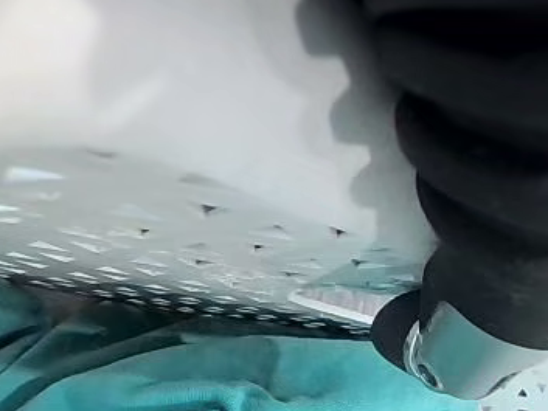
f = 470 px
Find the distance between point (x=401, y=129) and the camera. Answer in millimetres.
62
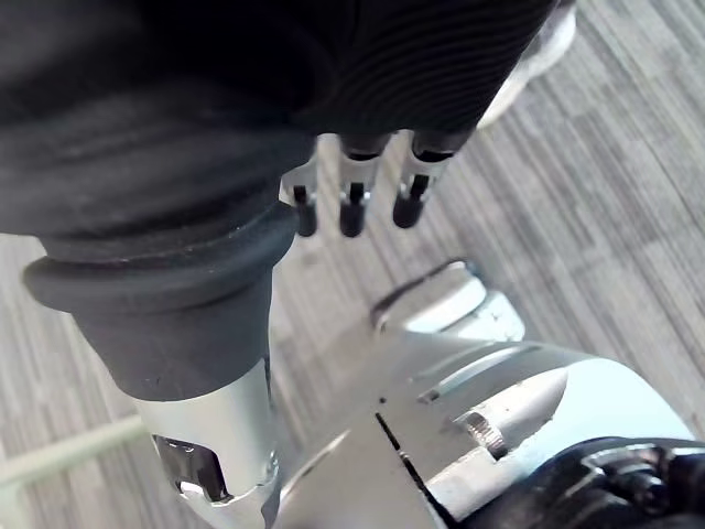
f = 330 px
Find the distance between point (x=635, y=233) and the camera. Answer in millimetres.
496
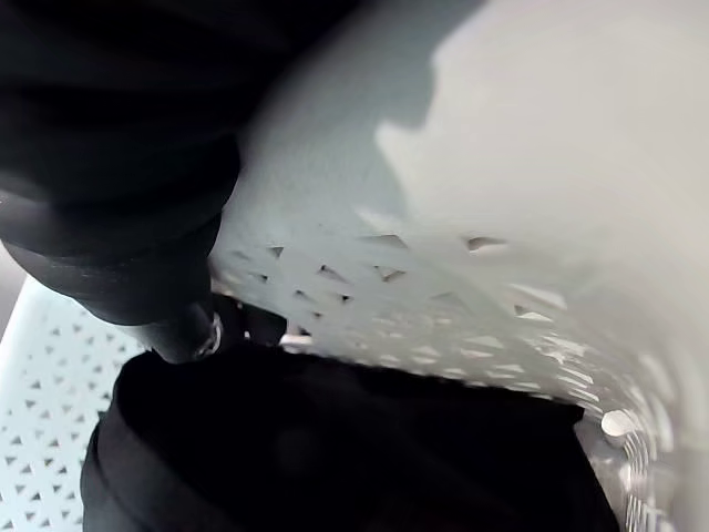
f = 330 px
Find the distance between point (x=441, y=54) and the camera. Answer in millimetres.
37
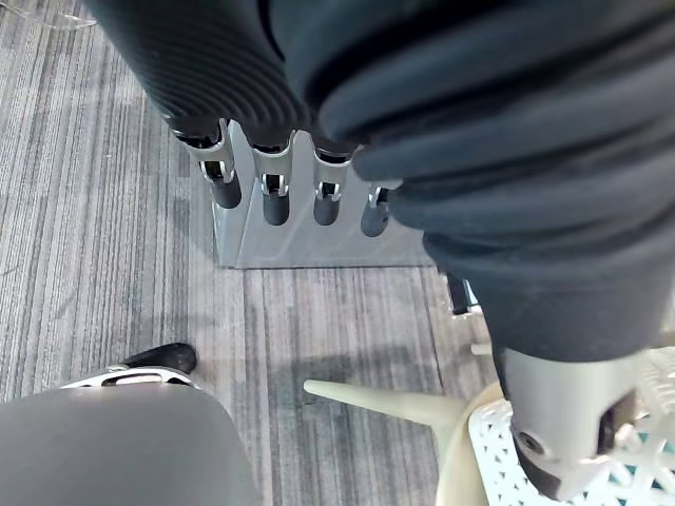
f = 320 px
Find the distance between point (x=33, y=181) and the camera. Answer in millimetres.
552
